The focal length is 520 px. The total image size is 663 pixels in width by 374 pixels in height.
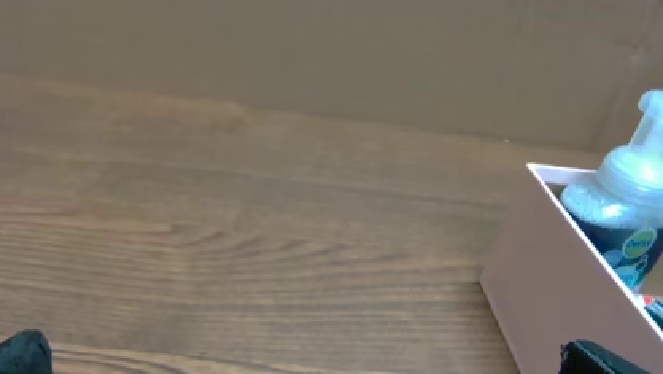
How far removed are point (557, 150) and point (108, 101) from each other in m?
0.53

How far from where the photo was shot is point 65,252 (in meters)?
0.35

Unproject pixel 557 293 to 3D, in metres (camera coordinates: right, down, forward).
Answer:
(0.125, 0.059, 0.292)

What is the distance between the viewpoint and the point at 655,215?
1.009ft

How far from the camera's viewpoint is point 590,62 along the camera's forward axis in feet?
1.95

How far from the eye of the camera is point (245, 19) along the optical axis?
0.56 m

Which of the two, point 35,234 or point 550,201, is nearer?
point 550,201

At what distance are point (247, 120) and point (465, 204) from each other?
0.25m

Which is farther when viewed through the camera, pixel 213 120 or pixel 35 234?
pixel 213 120

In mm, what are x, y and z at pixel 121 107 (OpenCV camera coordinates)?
(-229, -87, 551)

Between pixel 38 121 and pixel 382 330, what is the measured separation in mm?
391

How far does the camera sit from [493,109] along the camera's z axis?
2.044 ft

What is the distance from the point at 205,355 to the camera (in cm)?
29.7

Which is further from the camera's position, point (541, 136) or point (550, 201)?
point (541, 136)

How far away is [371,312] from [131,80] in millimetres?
411

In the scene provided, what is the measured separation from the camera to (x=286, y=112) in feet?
1.99

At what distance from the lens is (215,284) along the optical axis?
347mm

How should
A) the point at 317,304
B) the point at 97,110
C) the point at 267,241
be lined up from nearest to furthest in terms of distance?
the point at 317,304, the point at 267,241, the point at 97,110

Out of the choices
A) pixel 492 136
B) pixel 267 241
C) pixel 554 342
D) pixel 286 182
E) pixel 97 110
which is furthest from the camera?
pixel 492 136

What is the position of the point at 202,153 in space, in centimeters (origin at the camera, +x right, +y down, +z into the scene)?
(-12.5, -3.2, 49.5)

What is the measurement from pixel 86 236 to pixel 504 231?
0.30m

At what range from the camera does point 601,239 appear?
31.2 cm

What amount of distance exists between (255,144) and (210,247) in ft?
0.57
